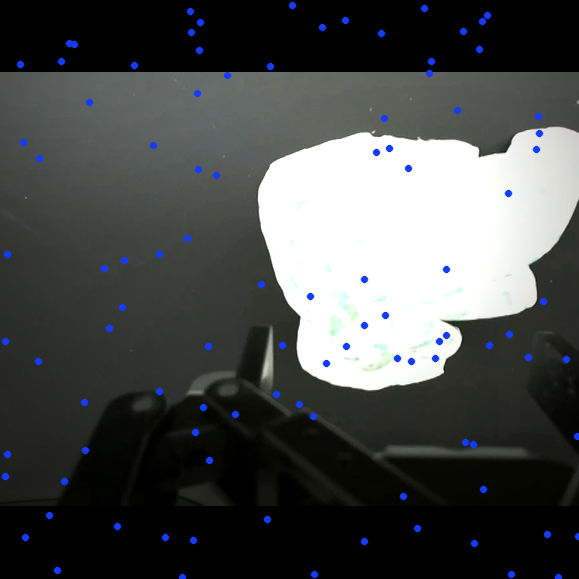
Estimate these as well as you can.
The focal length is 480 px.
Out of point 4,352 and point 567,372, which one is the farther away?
Point 4,352.
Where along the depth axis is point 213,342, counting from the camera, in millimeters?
Approximately 369 mm.
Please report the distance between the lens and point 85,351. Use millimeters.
Approximately 383 mm.
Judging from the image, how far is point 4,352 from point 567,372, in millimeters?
Approximately 400 mm.
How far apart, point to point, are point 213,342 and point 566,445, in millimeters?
Approximately 296 mm.
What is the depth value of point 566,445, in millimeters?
Approximately 377 mm.
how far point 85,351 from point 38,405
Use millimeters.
Approximately 75 mm.
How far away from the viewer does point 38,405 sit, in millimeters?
Approximately 410 mm.
